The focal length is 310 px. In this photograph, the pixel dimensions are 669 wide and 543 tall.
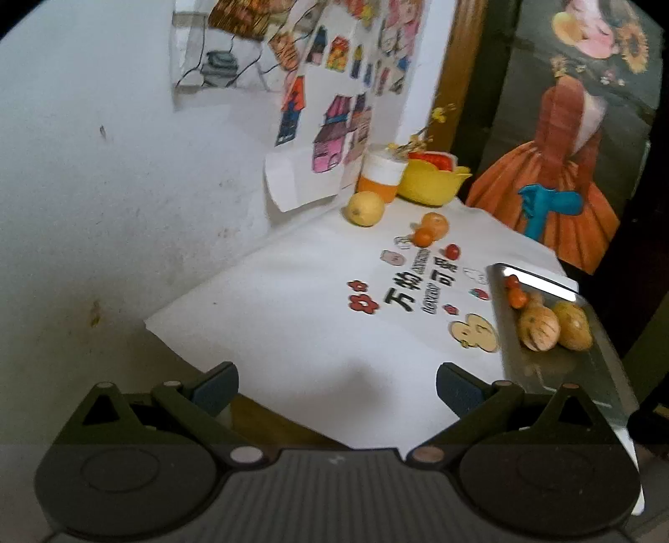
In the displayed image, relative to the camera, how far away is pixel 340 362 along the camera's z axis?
23.6 centimetres

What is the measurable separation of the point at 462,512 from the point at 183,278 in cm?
26.7

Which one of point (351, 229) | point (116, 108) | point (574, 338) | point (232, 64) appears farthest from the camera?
point (351, 229)

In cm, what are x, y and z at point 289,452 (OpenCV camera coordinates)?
(-1.0, 3.5, 6.0)

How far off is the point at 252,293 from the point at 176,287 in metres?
0.071

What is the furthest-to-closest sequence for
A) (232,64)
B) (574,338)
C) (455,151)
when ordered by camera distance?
(455,151)
(574,338)
(232,64)

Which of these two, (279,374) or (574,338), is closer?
(279,374)

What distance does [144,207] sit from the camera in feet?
0.598

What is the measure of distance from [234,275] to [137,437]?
24.5 centimetres

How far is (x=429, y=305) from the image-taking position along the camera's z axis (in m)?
0.332

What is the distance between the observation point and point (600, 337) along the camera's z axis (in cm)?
33.3

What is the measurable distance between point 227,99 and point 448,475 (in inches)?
10.60

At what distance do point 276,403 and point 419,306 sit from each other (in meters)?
0.194

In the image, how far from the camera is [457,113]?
0.666 m

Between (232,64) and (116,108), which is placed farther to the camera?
(232,64)

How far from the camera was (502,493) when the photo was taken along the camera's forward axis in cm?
4.0

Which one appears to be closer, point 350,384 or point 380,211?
point 350,384

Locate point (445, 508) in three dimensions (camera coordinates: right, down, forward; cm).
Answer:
(1.8, 3.7, 4.0)

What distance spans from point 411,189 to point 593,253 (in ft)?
2.709

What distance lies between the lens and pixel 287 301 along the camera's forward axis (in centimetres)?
28.2

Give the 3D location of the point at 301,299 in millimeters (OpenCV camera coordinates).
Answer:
(-33, 10, 288)

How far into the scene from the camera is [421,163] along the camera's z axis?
56.4 cm

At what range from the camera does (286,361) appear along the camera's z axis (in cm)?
22.4
